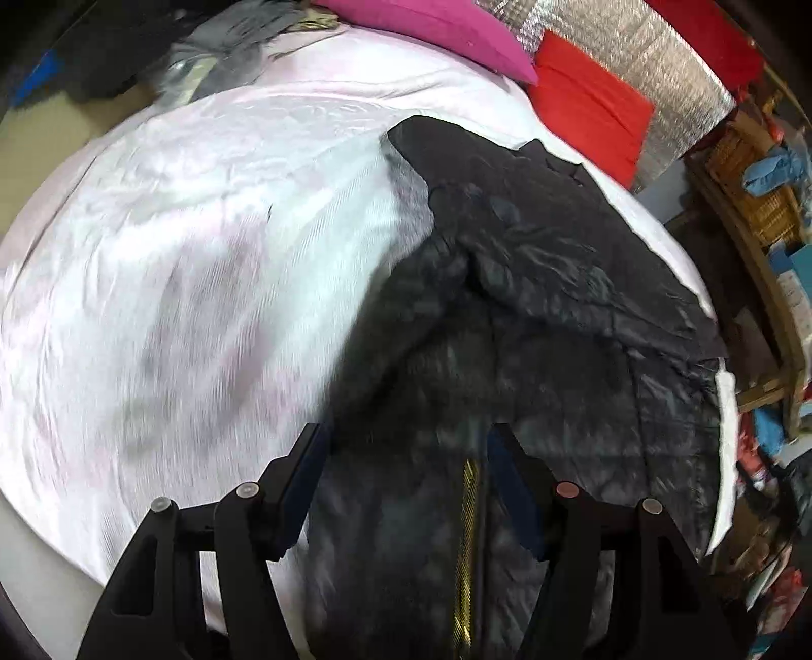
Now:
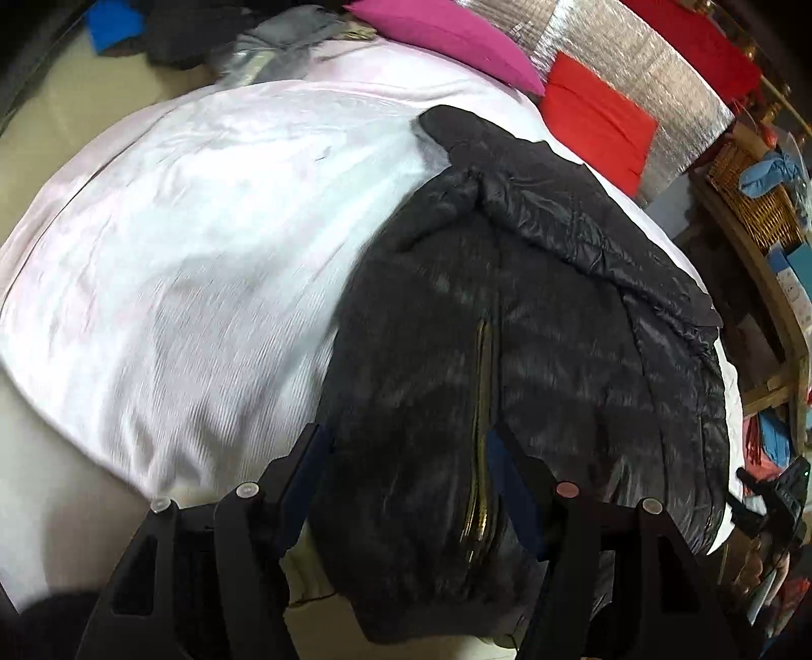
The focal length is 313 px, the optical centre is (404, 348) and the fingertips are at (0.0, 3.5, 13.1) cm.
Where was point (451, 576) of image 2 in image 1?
out of view
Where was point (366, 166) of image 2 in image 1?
[324, 223]
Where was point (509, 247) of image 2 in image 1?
[506, 327]
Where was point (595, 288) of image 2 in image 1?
[599, 349]
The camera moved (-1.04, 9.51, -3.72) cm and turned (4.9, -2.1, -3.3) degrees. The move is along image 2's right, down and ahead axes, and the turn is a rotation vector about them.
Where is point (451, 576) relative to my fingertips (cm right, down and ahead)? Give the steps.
In image 1: out of view, so can't triangulate
Depth by eye ≈ 12.4 cm
Right of the camera ≈ 2.3 cm
Down from the camera ≈ 11.3 cm
Offset = (right, down, depth) - fingertips = (2.3, 11.3, 12.4) - (0.0, 3.5, 13.1) = (2.3, 7.8, -0.7) cm
Between the fingers? no
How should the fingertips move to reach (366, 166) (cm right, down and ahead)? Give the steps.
In image 1: (324, 223)
Lens distortion: too large to triangulate
Depth by eye ≈ 24.2 cm
Right of the camera ≈ -3.4 cm
Down from the camera ≈ -16.1 cm
Offset = (right, down, depth) - fingertips = (-3.4, -16.1, 24.2) - (0.0, 3.5, 13.1) = (-3.4, -19.6, 11.1) cm
Between the fingers? no
